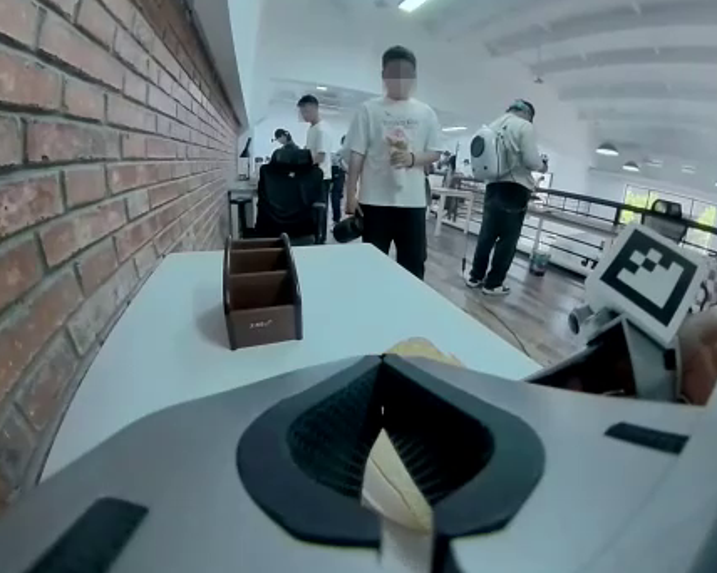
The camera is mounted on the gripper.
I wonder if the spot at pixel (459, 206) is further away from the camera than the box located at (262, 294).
Yes
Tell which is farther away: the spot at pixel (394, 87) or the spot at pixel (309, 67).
The spot at pixel (309, 67)
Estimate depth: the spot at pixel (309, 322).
Roughly 40.9 centimeters
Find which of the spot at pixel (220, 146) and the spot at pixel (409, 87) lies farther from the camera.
The spot at pixel (220, 146)
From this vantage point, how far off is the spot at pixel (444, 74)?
Roughly 285.4 centimeters
